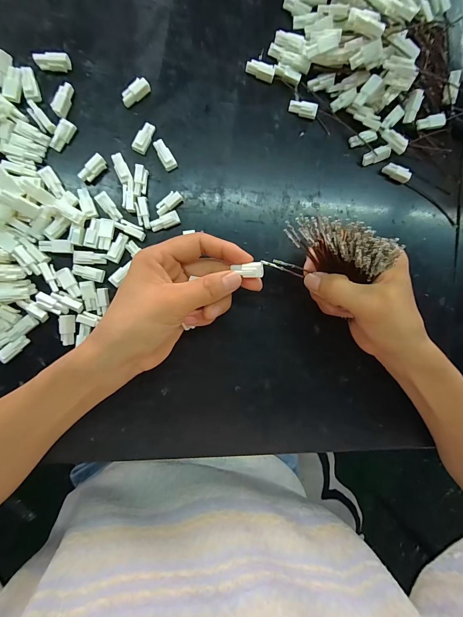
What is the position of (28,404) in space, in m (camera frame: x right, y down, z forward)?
(-0.139, 0.066, 0.219)

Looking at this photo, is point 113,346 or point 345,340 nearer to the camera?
point 113,346

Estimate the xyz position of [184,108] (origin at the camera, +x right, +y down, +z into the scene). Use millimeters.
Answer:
(-40, -176, 266)

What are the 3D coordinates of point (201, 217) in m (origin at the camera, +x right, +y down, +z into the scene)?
(-0.025, -0.082, 0.271)

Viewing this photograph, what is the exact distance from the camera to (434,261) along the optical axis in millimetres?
291

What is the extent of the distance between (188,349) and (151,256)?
96 mm

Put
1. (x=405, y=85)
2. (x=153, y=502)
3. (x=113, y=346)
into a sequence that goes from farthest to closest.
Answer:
(x=153, y=502), (x=405, y=85), (x=113, y=346)

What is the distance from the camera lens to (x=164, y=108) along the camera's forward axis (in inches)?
10.42

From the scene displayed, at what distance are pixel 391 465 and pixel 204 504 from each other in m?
1.177

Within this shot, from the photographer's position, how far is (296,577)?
218mm

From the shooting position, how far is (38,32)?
0.823 feet

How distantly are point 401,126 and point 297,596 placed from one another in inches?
15.16

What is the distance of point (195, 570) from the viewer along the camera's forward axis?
0.221 meters

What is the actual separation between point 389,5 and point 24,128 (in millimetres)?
299

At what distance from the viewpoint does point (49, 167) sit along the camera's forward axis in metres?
0.253

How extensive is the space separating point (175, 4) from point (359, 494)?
1.480 metres

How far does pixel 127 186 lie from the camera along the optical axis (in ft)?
0.839

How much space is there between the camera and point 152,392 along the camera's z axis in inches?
10.96

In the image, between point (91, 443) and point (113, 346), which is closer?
point (113, 346)

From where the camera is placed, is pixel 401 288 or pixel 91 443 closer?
pixel 401 288

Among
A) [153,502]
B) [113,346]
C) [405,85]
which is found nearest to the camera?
[113,346]

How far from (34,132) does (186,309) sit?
0.639 ft

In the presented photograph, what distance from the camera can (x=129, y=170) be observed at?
0.258 metres
